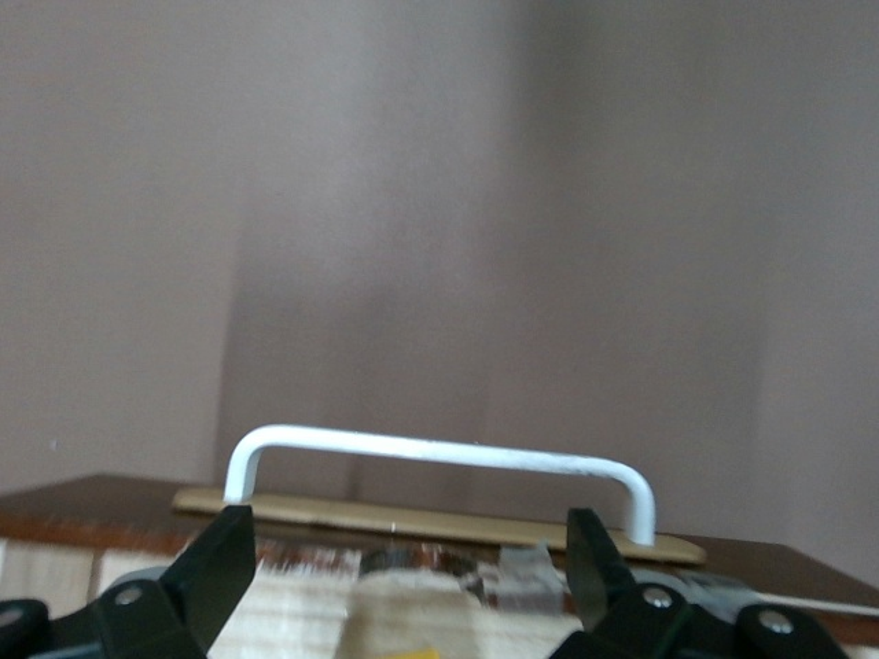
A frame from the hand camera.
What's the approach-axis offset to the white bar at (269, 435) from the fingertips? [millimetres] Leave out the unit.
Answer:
65
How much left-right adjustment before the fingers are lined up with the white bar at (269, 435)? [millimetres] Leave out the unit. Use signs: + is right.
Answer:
-64
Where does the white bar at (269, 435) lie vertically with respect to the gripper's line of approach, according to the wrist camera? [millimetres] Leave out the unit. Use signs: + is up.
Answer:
13
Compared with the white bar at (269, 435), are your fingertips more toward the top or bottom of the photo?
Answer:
bottom
